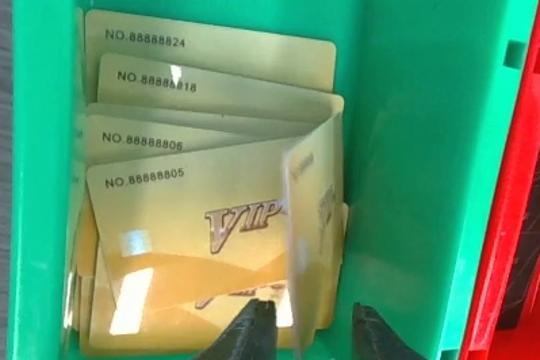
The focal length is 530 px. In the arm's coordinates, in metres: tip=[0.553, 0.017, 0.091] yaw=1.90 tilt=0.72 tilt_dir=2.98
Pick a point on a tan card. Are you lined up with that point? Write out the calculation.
Tan card: at (130, 80)
Where the gripper would land if lowered vertically: (256, 260)
Offset right in the picture ≈ -0.039 m
Offset up in the picture ≈ 0.063 m
Picture right, in the arm's axes = (cos(yaw), sin(yaw)) = (cos(1.90), sin(1.90)) = (-0.323, 0.946)
Picture up, in the arm's axes = (-sin(yaw), cos(yaw)) = (-0.946, -0.323)
Move = offset right × picture right + offset up × picture up = -0.039 × (-0.323, 0.946) + 0.063 × (-0.946, -0.323) = (-0.047, -0.057) m
Target = tip + move = (0.553, 0.017) + (-0.047, -0.057) = (0.506, -0.040) m
Distance to move = √((-0.047)² + (-0.057)²) = 0.074 m
Lined up (within 0.02 m)? 0.074 ≥ 0.02, so no
